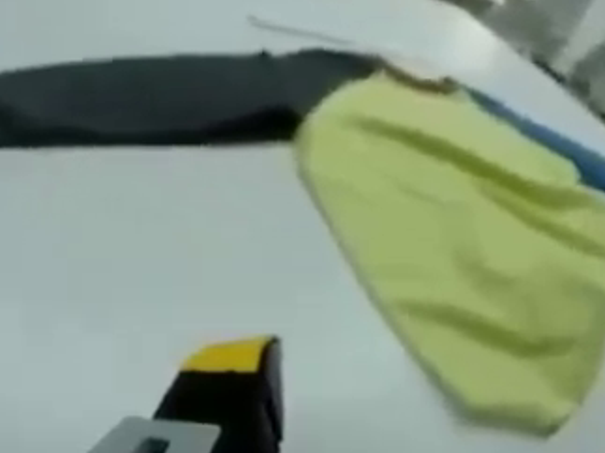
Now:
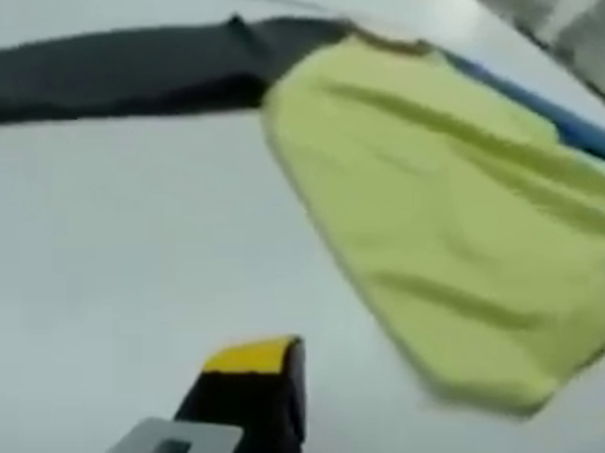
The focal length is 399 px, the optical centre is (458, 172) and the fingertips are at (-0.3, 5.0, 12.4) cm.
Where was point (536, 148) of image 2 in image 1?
[557, 188]
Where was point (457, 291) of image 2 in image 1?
[481, 320]
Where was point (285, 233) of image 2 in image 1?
[319, 265]
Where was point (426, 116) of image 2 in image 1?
[451, 153]
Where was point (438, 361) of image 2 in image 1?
[464, 385]
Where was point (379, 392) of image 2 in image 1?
[406, 412]
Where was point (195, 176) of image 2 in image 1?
[230, 209]
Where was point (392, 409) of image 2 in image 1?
[419, 428]
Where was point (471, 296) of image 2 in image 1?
[493, 325]
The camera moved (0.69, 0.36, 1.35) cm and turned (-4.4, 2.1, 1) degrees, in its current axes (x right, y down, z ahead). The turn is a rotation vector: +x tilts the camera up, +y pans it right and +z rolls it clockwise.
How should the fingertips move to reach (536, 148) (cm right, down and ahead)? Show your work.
In image 1: (557, 188)
Lens distortion: small
Without the rotation = (557, 188) rotated by (4.4, -2.1, -1) degrees = (542, 156)
Disparity in y = 156 − 148 = 8 px, too small to triangulate
Depth by eye ≈ 36.5 cm
Right of the camera = (x − centre x) × depth / focal length = (536 − 458) × 36.5 / 399 = 7.1 cm
Down from the camera = (y − centre y) × depth / focal length = (148 − 172) × 36.5 / 399 = -2.2 cm
Offset = (right, down, depth) − fingertips = (7.1, -2.2, 36.5) − (-0.3, 5.0, 12.4) = (7.4, -7.2, 24.1) cm
If I closed now, would that point be between the fingertips? no
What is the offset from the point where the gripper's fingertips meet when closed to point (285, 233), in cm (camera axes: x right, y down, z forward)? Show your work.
In image 1: (319, 265)
Lens distortion: too large to triangulate
Depth by eye ≈ 18.5 cm
Right of the camera ≈ -8.7 cm
Down from the camera ≈ 3.0 cm
Offset = (right, down, depth) − fingertips = (-8.7, 3.0, 18.5) − (-0.3, 5.0, 12.4) = (-8.4, -2.0, 6.1) cm
If I closed now, would that point be between the fingertips? no
